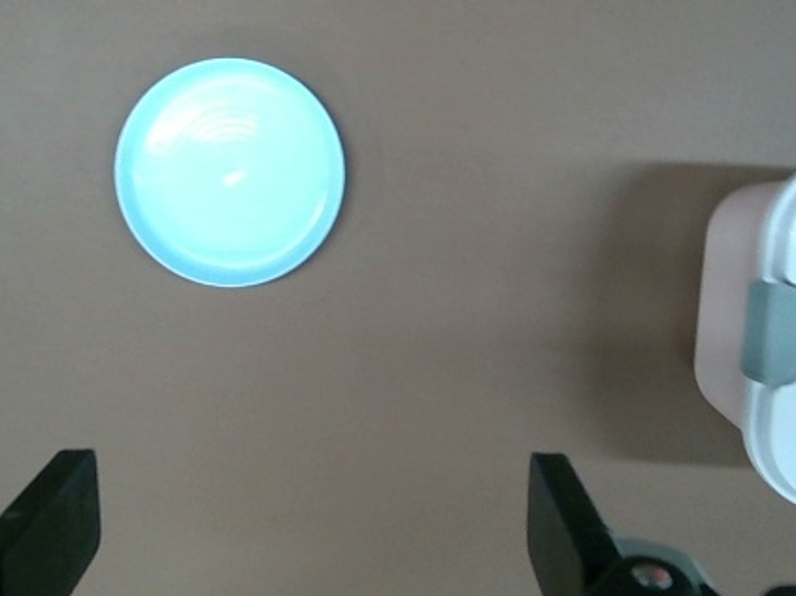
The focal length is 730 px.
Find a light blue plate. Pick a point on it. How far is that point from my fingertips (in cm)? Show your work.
Where the fingertips would meet: pixel (312, 494), depth: about 16.4 cm
Light blue plate: pixel (229, 163), depth: about 60.3 cm
Ahead = object depth - fingertip depth = 60.3 - 16.4 = 43.9 cm
Right of the fingertips: about -9.6 cm
Down from the fingertips: about -10.7 cm
Straight-line distance = sqrt(ahead^2 + right^2 + down^2) = sqrt(43.9^2 + (-9.6)^2 + (-10.7)^2) = 46.2 cm
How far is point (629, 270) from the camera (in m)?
0.618
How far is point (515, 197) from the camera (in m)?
0.614
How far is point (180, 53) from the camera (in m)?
0.605
